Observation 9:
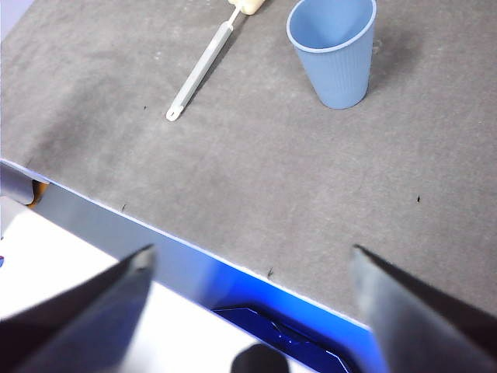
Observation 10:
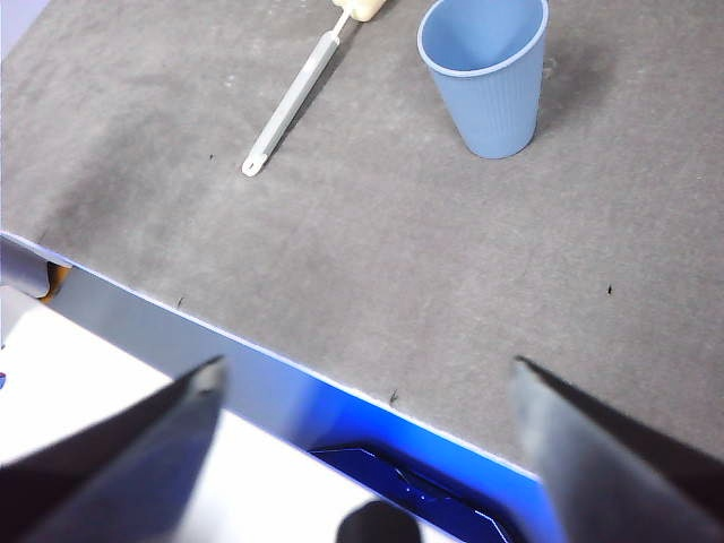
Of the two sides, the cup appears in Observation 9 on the right.
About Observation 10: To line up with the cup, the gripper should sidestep right.
